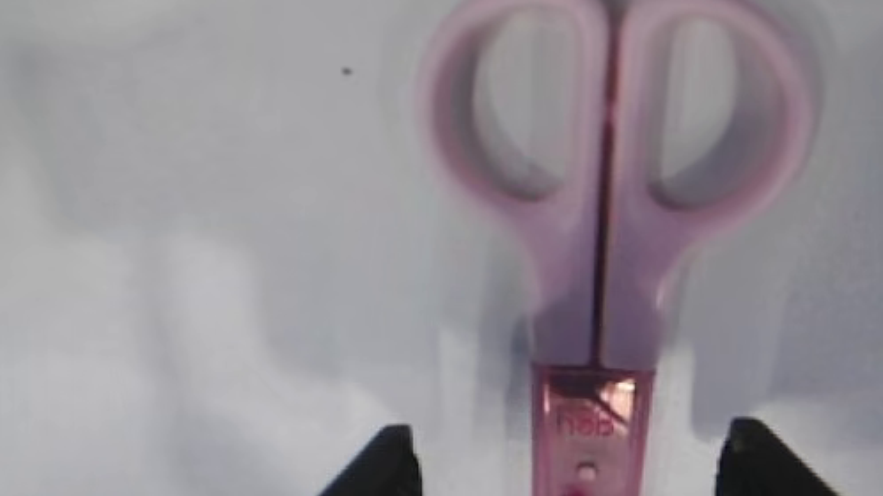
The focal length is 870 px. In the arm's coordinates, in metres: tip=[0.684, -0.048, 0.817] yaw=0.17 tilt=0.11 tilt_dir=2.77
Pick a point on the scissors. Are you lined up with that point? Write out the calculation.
Scissors: at (601, 404)
Going straight down, the gripper lands at: (568, 406)
Gap right in the picture ~ 0.005 m
Gap up in the picture ~ 0.001 m
Picture right, in the arm's axes = (cos(yaw), sin(yaw)) = (cos(0.17), sin(0.17)) = (0.986, 0.169)
Picture up, in the arm's axes = (-sin(yaw), cos(yaw)) = (-0.169, 0.986)
Move = gap right * picture right + gap up * picture up = 0.005 * (0.986, 0.169) + 0.001 * (-0.169, 0.986) = (0.005, 0.002) m
New position = tip + move = (0.684, -0.048) + (0.005, 0.002) = (0.689, -0.046) m
Distance to move = sqrt(0.005**2 + 0.002**2) = 0.005 m
Lined up (within 0.02 m)? 0.005 < 0.02, so yes
